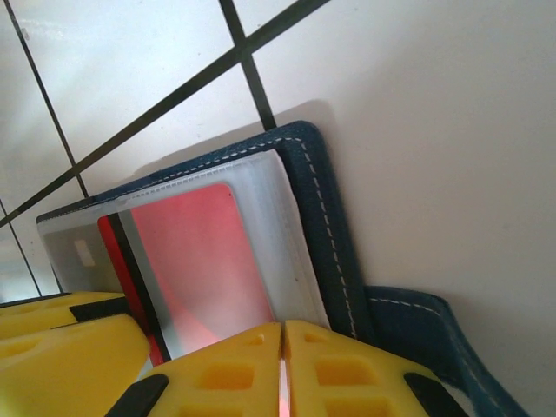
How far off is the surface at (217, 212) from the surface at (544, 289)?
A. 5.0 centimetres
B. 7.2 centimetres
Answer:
B
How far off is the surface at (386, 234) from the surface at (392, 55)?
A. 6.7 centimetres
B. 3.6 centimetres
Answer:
B
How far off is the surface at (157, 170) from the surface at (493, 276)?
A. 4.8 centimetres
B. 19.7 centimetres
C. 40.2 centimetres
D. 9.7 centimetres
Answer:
D
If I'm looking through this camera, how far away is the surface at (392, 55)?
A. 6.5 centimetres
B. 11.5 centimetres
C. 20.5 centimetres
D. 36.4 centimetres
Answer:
A
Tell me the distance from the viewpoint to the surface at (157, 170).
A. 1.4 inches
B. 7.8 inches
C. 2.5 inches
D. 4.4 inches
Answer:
D
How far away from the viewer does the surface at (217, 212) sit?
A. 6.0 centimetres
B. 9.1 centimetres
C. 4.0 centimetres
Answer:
B
